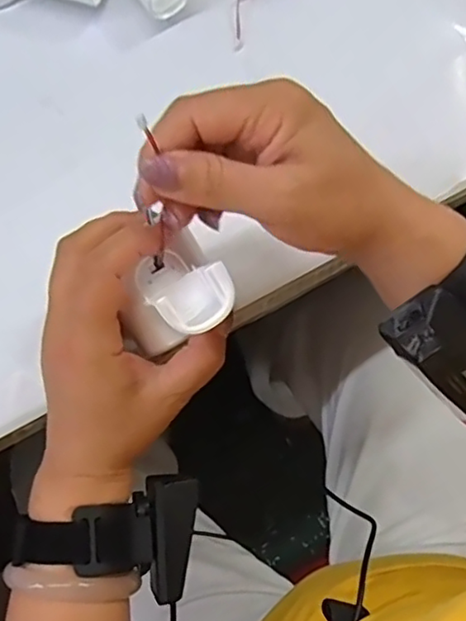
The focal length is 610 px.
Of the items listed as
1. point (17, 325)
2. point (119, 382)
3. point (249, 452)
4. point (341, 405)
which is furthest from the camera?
point (249, 452)

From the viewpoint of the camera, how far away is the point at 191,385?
12.36 inches

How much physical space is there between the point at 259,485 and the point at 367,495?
556 millimetres

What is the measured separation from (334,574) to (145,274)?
0.251 meters

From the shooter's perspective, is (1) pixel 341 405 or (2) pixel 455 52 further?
(1) pixel 341 405

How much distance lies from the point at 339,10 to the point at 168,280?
0.847ft

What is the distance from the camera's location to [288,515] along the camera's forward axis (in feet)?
3.397

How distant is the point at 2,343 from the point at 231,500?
764 millimetres

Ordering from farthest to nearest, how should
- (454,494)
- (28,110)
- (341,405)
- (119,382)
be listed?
(341,405), (454,494), (28,110), (119,382)

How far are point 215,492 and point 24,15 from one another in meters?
0.808

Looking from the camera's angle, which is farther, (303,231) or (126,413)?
(126,413)

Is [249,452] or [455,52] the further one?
[249,452]

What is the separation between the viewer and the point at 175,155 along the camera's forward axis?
0.260m

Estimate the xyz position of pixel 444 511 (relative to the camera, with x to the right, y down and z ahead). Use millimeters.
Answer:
(172, 164, 478)

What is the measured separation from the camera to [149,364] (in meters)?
0.313

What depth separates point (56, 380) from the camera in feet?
1.029

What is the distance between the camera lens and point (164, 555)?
333 mm

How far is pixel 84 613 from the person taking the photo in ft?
0.933

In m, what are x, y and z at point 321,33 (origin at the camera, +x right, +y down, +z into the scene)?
(0.062, -0.189, 0.447)

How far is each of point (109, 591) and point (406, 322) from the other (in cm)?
19.9

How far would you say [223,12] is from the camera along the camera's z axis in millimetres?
452

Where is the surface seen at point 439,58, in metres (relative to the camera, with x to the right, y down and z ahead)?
(0.143, -0.172, 0.444)

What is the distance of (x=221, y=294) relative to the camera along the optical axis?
27.1 cm
